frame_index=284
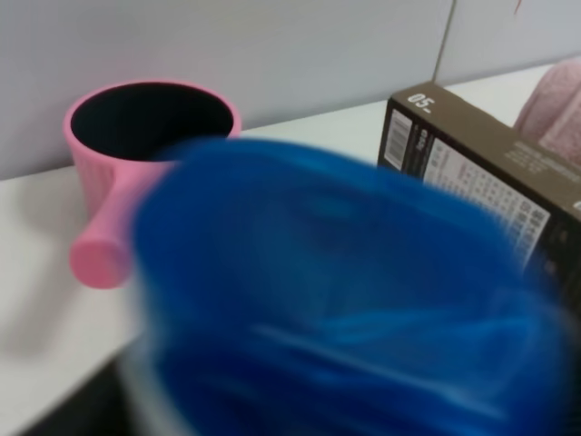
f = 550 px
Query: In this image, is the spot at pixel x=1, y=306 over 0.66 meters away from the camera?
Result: no
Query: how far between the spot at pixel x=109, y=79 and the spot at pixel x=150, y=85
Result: ~0.028 meters
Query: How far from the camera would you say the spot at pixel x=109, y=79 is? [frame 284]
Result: ~0.361 meters
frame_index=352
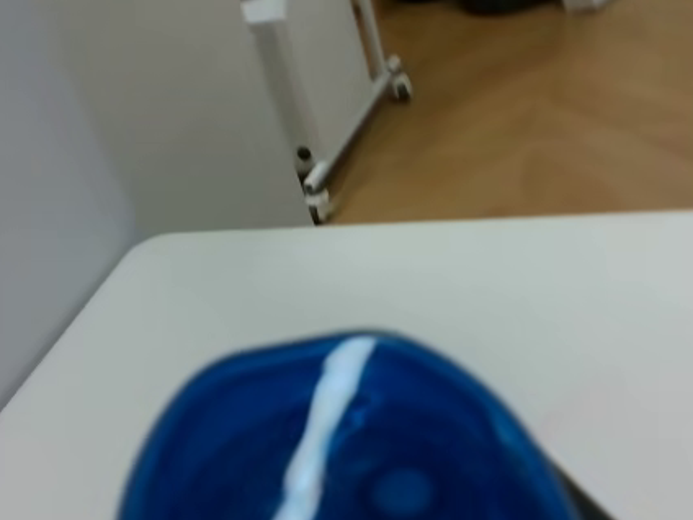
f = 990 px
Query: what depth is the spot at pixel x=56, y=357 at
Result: ~0.694 meters
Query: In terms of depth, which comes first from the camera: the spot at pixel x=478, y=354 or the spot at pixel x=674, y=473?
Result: the spot at pixel x=674, y=473
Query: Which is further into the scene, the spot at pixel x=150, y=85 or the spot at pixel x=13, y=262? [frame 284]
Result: the spot at pixel x=150, y=85
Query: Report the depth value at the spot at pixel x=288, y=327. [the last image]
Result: ~0.664 meters
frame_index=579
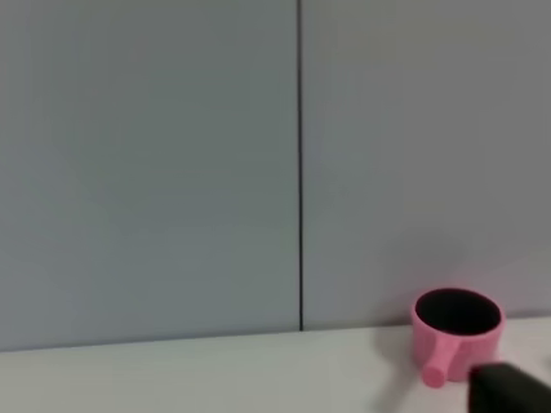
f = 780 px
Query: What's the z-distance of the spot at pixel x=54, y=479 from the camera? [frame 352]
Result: ~0.583 meters
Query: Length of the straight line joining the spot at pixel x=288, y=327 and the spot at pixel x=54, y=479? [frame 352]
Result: ~0.175 meters
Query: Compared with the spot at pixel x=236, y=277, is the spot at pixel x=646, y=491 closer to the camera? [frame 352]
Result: yes
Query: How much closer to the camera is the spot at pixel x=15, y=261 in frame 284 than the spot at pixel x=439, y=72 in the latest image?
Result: 0.348 meters
